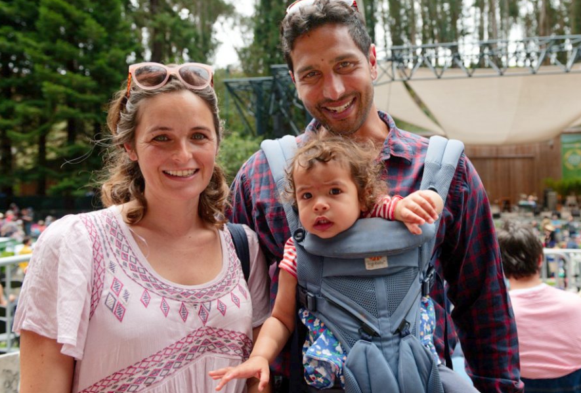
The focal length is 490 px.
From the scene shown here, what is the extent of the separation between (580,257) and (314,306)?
6.01m

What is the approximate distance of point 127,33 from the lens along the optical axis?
2125cm

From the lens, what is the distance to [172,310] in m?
1.38

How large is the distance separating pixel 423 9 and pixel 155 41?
18676 millimetres

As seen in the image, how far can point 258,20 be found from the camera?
23002mm

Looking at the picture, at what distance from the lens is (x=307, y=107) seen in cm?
174

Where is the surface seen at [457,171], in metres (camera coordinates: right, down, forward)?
(0.53, -0.08, 1.58)

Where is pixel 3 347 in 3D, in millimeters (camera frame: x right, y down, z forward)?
(-2947, 1551, 5051)

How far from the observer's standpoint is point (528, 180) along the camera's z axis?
1019 inches

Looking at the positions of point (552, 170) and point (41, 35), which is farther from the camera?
point (552, 170)

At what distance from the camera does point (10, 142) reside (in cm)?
2245

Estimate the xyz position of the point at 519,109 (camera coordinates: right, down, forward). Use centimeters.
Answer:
(696, -265, 1507)

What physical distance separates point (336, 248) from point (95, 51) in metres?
22.0

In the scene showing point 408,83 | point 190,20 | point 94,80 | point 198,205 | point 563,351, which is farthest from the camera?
point 190,20

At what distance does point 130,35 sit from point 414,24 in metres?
18.1

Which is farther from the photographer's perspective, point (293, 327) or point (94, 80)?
point (94, 80)

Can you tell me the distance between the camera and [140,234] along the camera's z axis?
1.50 m

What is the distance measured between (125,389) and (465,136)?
19.5 meters

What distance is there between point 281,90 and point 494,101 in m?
6.18

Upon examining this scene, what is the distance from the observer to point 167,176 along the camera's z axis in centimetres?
148

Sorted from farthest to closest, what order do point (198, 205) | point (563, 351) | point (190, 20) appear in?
point (190, 20) > point (563, 351) > point (198, 205)

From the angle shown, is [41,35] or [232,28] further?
[232,28]

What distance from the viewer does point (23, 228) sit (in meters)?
17.3
